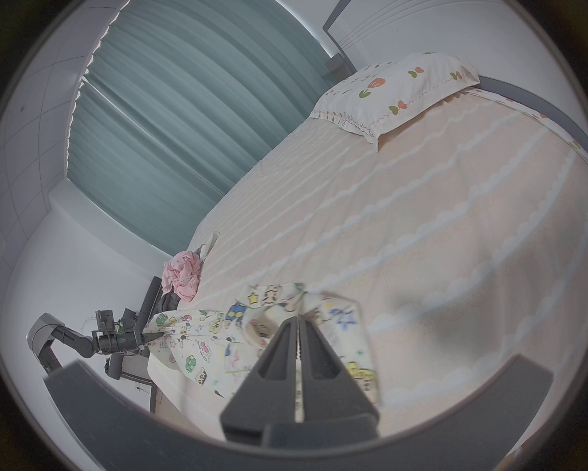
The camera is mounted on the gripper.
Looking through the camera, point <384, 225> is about 20.1 centimetres away.
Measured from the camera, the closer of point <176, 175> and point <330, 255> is point <330, 255>.
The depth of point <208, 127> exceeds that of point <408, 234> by 98.4 centimetres.
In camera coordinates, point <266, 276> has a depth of 31.7 centimetres.
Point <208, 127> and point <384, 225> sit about 162.7 centimetres from each other.
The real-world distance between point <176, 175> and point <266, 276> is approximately 180.5 centimetres.
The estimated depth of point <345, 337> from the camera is 15.9 centimetres.
